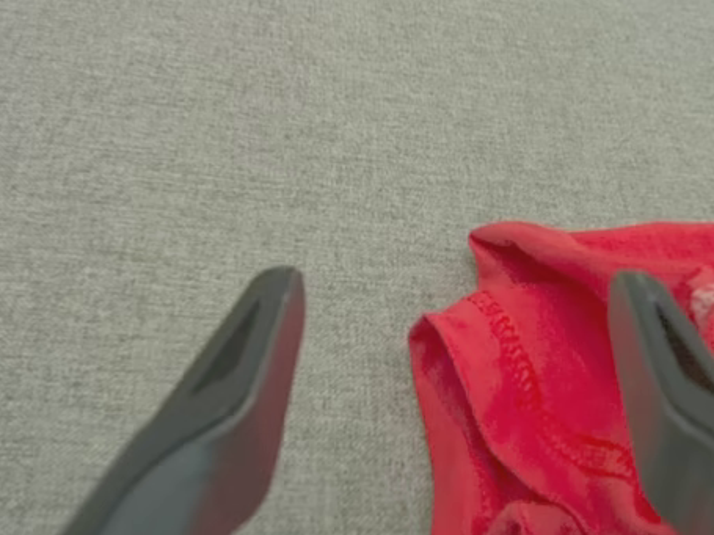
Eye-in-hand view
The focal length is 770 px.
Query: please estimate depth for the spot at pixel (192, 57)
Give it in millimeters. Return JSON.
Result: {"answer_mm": 235}
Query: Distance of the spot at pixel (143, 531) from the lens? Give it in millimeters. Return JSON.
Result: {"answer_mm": 70}
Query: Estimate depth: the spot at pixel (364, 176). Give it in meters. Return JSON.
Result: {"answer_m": 0.213}
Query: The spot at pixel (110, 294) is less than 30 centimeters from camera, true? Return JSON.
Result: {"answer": true}
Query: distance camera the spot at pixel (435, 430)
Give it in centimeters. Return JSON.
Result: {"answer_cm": 16.6}
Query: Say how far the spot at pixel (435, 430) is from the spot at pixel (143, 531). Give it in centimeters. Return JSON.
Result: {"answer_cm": 10.4}
